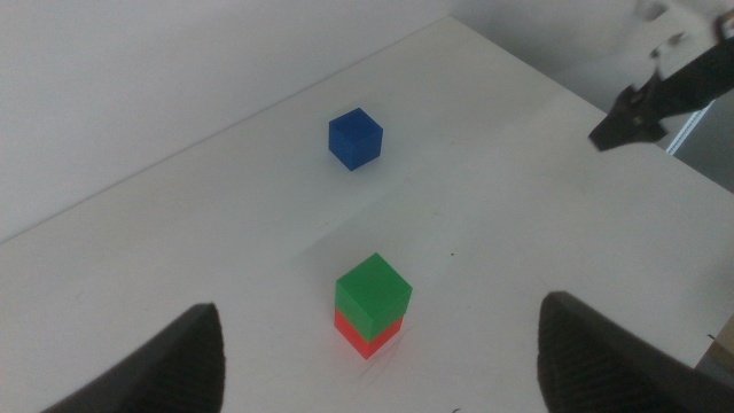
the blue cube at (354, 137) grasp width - 8 cm
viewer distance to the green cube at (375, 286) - 48 cm
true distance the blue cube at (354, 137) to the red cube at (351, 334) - 27 cm
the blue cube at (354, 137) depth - 68 cm
